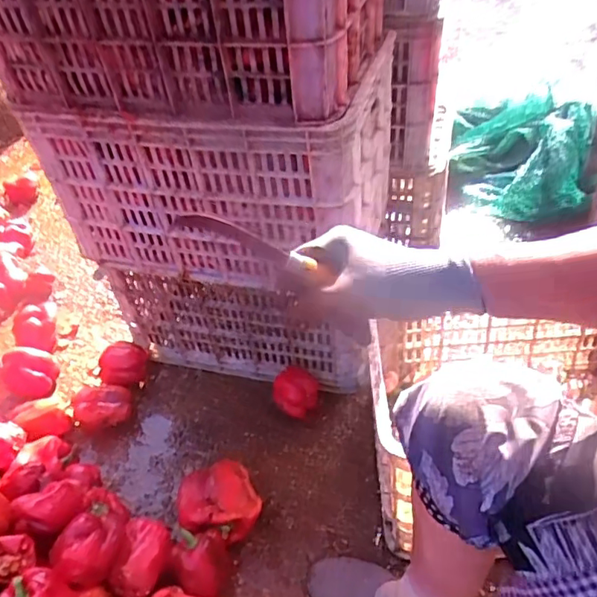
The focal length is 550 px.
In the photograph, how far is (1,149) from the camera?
215.1 cm

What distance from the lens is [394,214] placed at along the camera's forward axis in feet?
4.488

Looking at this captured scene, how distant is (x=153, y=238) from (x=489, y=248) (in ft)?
3.137

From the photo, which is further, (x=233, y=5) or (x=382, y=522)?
(x=382, y=522)

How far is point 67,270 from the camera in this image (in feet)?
4.879

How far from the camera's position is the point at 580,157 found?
4.408 ft

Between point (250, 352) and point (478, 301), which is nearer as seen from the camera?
point (478, 301)

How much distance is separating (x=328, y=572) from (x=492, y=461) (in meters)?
0.469

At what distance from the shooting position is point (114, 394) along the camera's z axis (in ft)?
3.495

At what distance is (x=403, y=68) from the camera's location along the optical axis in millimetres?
992

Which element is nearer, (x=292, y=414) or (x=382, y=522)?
(x=382, y=522)

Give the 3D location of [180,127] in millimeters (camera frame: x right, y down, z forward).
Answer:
(-153, -221, 706)

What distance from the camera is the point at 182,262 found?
2.966 ft

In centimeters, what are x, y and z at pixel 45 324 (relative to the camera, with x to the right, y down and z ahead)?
(-55.5, 5.6, 119.5)

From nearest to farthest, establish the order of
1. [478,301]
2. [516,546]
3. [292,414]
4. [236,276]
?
[478,301] → [516,546] → [236,276] → [292,414]

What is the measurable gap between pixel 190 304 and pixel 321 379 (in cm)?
29.5

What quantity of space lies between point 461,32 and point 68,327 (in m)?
1.585

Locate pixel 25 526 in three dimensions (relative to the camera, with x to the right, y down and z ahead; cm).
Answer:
(-39.2, 32.8, 78.5)

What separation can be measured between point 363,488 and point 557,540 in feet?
1.788

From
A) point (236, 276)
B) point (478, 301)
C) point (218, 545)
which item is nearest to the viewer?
point (478, 301)

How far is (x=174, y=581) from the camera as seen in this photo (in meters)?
0.795

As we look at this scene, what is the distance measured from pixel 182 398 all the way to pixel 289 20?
75.6 centimetres

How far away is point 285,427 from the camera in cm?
103.2
